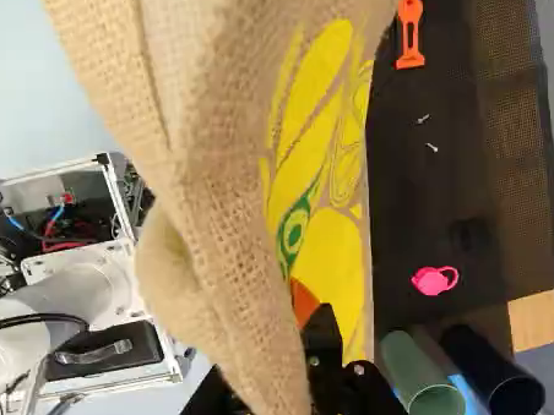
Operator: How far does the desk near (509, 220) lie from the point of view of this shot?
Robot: Approximately 53.0 centimetres.
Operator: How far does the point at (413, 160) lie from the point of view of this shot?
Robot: Approximately 53.2 centimetres.
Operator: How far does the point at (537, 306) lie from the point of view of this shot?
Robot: Approximately 54.2 centimetres.
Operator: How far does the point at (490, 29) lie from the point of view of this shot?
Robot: Approximately 50.2 centimetres.
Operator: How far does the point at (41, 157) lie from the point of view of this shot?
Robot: Approximately 118.2 centimetres.
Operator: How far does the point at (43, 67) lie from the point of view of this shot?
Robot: Approximately 115.1 centimetres.
